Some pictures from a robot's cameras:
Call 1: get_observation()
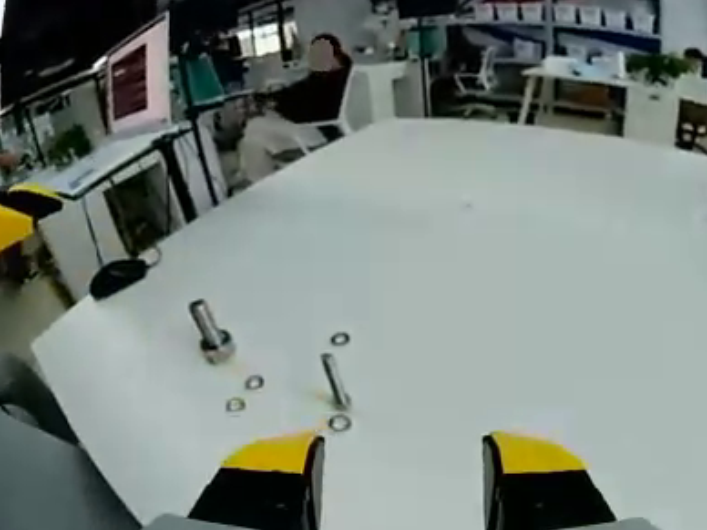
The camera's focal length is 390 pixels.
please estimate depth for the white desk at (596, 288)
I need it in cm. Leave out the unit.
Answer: 36.8
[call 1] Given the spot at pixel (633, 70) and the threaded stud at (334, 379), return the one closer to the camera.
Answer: threaded stud at (334, 379)
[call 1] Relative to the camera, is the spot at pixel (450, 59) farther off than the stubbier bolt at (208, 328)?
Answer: yep
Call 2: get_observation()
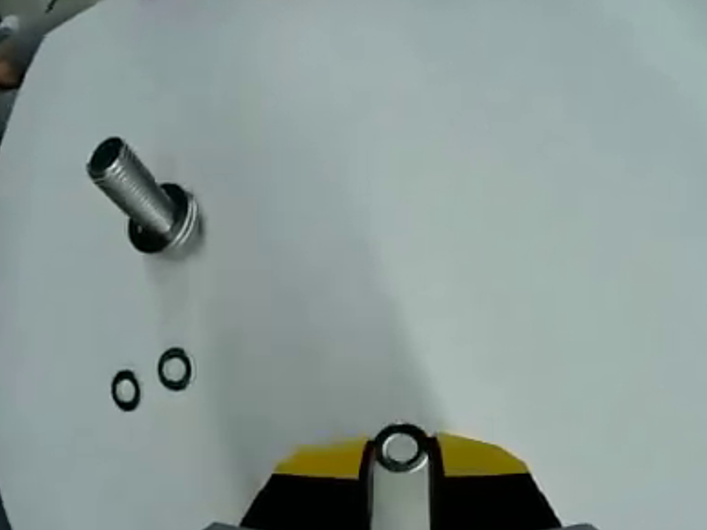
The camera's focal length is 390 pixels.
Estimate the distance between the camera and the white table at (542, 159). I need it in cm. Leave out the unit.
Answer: 19.1
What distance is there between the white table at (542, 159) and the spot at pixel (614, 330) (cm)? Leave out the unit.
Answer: 10.1
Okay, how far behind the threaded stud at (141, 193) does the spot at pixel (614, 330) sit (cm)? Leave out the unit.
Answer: 2.2
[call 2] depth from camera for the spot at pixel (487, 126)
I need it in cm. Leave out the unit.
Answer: 20.0
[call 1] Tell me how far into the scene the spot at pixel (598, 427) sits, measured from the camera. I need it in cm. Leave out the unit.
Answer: 23.5
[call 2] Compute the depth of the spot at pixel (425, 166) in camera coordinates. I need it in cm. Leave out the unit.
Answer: 19.0
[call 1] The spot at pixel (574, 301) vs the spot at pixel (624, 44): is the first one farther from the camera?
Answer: nope
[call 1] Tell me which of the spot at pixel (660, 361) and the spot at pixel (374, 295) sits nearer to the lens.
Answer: spot at pixel (660, 361)
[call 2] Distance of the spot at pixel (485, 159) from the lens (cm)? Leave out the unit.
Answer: 19.2
